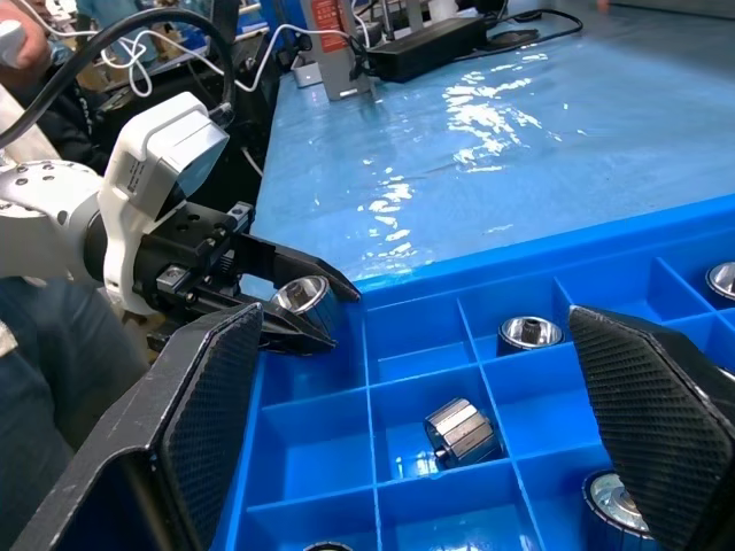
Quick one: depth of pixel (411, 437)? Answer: 223 millimetres
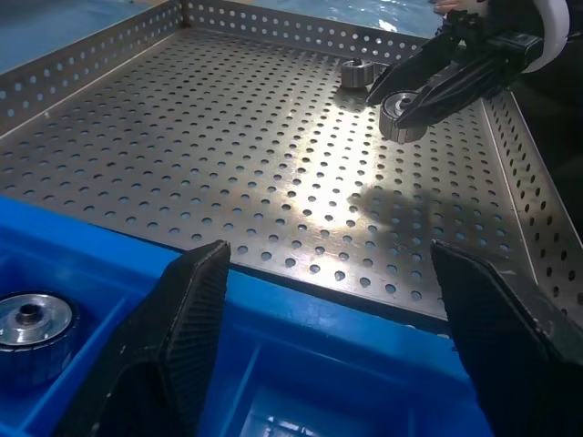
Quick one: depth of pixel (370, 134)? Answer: 341 millimetres
